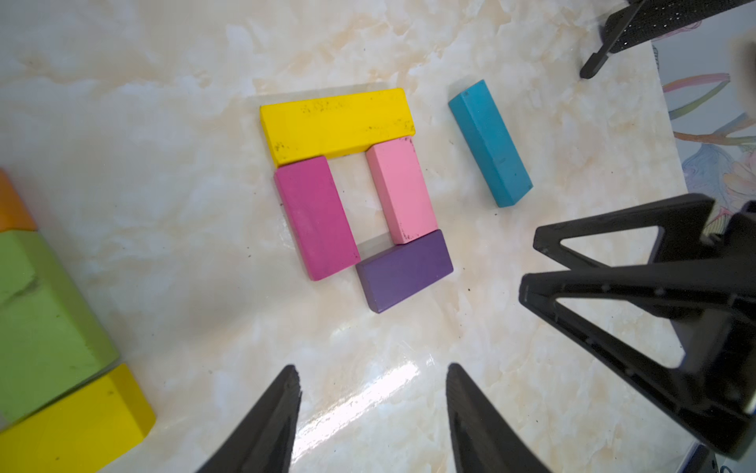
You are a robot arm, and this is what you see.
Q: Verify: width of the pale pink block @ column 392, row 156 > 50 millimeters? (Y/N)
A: N
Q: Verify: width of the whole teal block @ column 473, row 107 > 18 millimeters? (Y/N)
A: Y
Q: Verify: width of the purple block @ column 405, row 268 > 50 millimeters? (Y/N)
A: N
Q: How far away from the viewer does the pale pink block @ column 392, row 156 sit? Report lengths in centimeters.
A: 16 centimeters
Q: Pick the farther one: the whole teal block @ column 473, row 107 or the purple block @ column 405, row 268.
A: the whole teal block
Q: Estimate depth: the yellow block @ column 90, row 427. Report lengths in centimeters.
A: 10 centimeters
